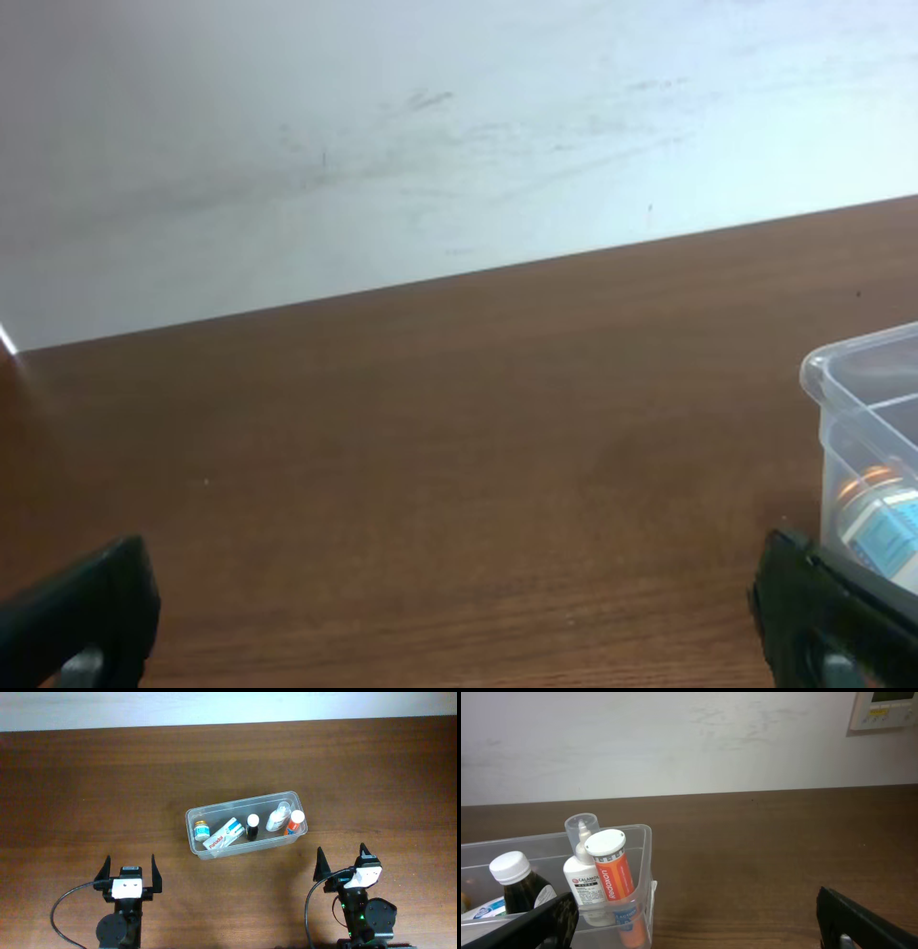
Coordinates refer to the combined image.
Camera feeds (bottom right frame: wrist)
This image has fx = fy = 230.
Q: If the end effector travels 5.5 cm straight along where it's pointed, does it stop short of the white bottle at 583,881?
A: Yep
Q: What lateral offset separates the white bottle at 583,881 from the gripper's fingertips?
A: Left by 4.3 in
